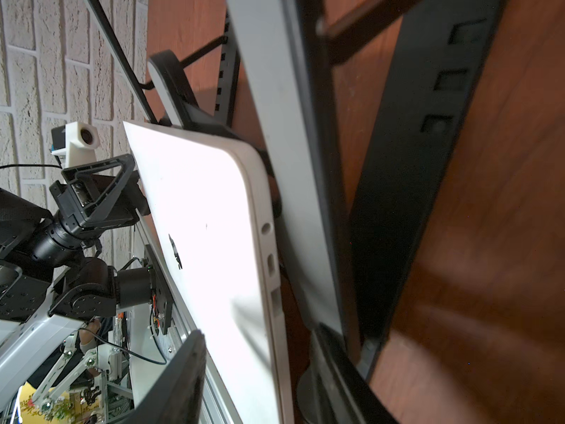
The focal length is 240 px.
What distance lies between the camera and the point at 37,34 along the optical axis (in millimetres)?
446

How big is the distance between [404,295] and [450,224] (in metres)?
0.032

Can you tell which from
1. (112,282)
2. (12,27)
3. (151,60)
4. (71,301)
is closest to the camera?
(151,60)

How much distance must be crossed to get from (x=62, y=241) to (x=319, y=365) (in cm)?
36.5

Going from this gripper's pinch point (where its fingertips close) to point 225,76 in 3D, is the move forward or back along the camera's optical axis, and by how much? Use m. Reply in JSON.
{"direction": "forward", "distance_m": 0.117}

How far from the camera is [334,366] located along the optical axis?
75 mm

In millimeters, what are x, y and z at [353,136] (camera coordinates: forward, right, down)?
(120, 34, -35)

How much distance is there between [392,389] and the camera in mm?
108

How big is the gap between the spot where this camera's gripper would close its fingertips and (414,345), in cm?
6.1

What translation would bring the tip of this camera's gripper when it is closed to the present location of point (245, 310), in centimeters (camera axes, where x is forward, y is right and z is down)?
(0.3, -0.7, -1.1)

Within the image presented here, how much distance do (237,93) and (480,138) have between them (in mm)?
181

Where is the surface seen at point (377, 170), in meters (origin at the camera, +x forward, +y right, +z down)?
(0.107, 0.040, -0.017)

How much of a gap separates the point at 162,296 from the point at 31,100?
51.2cm

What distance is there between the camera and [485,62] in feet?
0.272

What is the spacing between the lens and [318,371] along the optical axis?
8.9cm

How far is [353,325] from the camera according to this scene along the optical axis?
0.083 m

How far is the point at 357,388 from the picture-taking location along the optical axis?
6.7 centimetres

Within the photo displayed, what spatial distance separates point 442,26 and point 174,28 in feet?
1.315

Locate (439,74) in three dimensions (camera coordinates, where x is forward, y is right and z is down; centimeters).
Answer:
(9.0, 5.5, -4.6)

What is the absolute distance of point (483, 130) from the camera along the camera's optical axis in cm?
8.4

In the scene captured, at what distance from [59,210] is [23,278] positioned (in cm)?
9.4

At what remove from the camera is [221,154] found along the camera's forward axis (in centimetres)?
7.2

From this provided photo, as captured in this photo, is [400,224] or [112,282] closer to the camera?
[400,224]

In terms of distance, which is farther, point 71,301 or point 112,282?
point 112,282

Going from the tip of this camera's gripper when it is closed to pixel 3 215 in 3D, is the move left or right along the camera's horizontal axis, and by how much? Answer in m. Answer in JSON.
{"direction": "left", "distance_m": 0.322}

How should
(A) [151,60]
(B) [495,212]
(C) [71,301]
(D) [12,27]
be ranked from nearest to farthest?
(B) [495,212] → (A) [151,60] → (C) [71,301] → (D) [12,27]

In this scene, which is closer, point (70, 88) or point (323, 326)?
point (323, 326)
